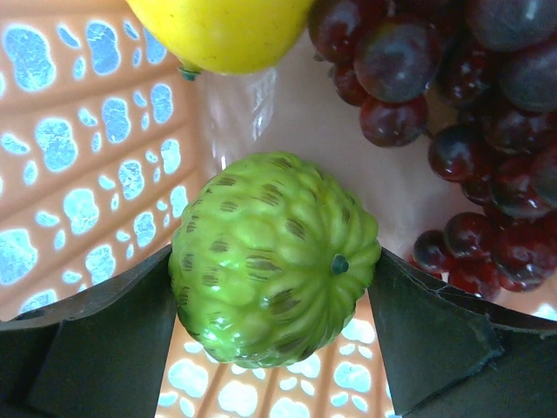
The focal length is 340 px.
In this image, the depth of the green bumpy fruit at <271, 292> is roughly 10.1 cm.
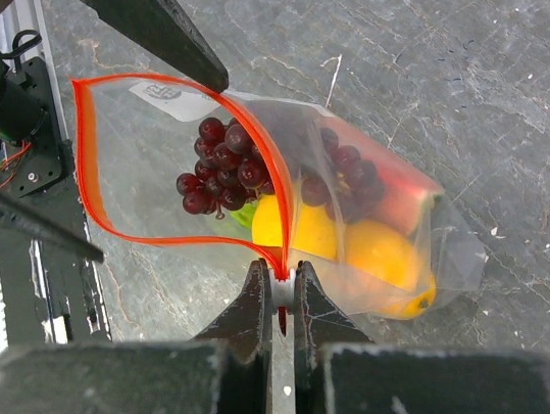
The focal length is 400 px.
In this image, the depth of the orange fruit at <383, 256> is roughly 26.9 cm.
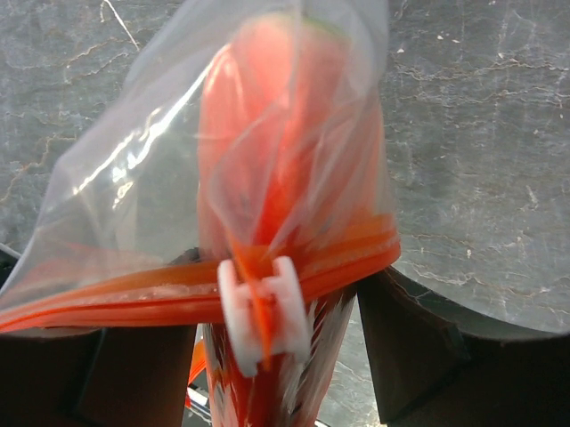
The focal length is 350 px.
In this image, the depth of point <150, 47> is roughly 32.9 cm.
